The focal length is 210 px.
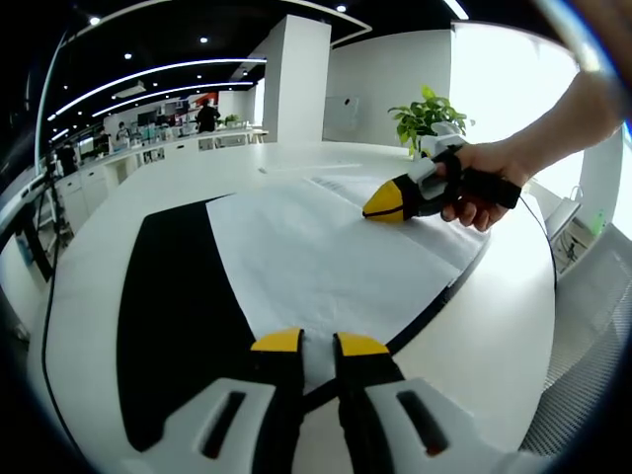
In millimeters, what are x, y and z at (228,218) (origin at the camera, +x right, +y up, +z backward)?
(-115, 23, -247)

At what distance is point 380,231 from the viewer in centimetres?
22.6

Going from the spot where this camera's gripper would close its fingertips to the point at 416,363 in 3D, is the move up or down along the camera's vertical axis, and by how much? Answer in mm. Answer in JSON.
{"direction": "down", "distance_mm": 23}

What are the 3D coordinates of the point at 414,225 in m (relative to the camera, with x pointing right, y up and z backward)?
(0.119, 0.015, -0.242)

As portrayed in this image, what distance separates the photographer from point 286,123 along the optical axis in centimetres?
251.9

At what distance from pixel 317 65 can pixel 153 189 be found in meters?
3.004

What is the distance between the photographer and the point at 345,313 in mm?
136

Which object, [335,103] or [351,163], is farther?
[335,103]

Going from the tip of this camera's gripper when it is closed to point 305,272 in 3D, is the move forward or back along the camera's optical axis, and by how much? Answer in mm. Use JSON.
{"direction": "forward", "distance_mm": 55}

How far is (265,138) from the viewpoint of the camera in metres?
2.822

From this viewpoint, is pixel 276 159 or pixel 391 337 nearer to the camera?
pixel 391 337

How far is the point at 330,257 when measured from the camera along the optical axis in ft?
0.617

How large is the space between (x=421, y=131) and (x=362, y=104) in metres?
2.738

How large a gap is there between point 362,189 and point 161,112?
526.3cm

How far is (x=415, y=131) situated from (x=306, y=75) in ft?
7.921

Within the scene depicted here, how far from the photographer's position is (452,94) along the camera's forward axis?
5.534 ft

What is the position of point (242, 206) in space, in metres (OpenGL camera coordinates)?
(-0.108, 0.043, -0.277)

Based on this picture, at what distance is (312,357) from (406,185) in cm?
19.4

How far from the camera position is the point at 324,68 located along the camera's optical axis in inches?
90.33

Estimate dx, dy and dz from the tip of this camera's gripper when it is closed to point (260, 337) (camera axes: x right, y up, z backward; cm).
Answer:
(-4.1, -0.4, -0.1)

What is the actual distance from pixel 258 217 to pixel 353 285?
15.0cm

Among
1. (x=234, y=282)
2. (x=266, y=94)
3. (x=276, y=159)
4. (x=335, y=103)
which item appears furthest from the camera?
(x=335, y=103)

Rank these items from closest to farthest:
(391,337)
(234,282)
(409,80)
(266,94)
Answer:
1. (391,337)
2. (234,282)
3. (409,80)
4. (266,94)

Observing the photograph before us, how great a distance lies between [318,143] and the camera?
3.333ft

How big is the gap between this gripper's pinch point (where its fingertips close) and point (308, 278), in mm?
56

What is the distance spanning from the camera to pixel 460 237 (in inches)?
8.84

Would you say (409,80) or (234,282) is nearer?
(234,282)
